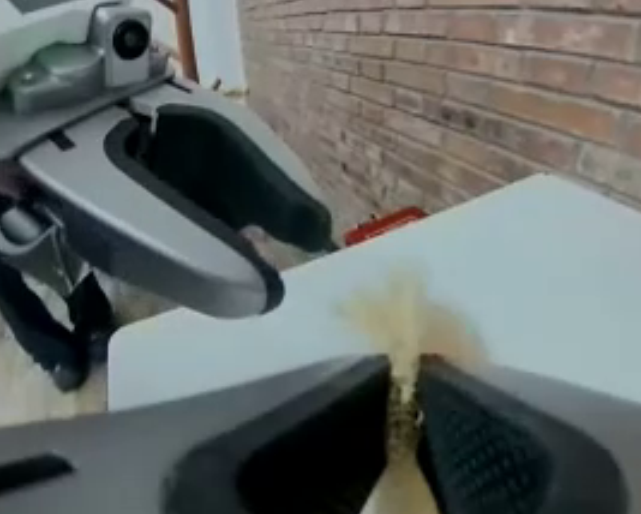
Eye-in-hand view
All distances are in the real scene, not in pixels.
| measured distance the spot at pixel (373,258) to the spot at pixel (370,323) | 265mm |
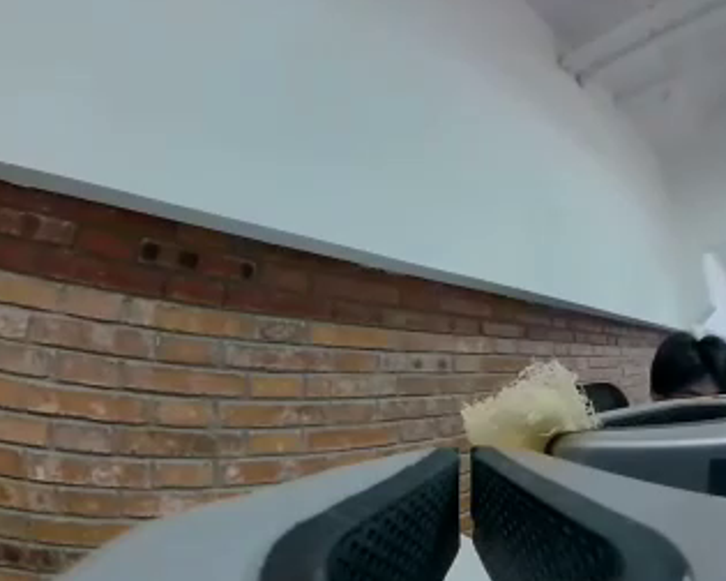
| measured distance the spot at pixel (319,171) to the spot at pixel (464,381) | 705mm |
